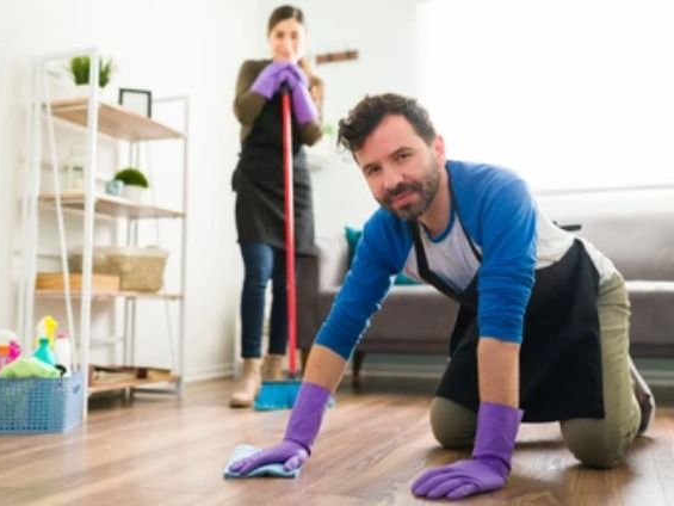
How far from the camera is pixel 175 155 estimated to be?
9.98ft

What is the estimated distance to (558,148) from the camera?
329 cm

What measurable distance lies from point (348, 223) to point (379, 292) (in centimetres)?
225

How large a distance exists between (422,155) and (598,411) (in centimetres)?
59

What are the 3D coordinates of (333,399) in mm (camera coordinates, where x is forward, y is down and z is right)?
(2414, 480, -12)

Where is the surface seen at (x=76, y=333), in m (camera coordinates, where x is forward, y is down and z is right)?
(2.43, 0.27, -0.87)

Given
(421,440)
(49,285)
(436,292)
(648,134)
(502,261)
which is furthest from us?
(648,134)

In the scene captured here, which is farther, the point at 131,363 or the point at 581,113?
the point at 581,113

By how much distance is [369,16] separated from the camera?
144 inches

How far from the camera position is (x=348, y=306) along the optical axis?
4.25 ft

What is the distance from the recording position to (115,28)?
8.83ft

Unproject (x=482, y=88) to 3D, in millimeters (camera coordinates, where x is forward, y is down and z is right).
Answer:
(3449, -768, 681)

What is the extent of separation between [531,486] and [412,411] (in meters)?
1.01

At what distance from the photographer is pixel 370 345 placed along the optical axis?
270 centimetres

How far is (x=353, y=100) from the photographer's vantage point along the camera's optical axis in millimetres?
3640

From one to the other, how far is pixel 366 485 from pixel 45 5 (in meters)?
1.91

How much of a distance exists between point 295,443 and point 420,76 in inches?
102

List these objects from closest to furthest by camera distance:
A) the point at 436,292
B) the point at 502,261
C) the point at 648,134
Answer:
the point at 502,261 < the point at 436,292 < the point at 648,134

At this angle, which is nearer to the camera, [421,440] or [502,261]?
[502,261]

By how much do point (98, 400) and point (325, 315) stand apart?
85 cm

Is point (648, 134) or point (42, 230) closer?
point (42, 230)

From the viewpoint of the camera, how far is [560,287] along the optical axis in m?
1.43

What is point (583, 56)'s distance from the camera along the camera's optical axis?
3281mm
